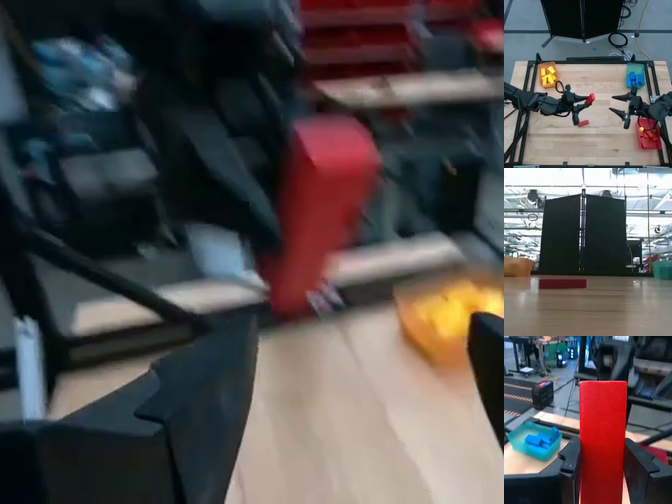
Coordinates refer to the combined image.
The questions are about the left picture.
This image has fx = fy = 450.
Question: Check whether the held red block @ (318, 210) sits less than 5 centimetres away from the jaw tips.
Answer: no

